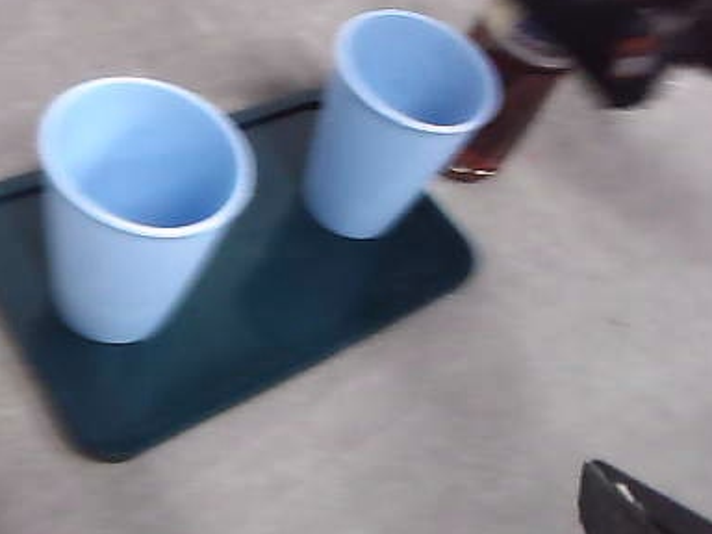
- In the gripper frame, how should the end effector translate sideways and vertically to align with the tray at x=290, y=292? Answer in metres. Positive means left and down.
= [-0.008, +0.090]
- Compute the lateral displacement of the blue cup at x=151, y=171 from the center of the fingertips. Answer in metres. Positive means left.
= +0.058
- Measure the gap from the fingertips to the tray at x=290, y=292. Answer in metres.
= 0.335
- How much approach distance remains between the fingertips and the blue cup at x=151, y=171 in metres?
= 0.280
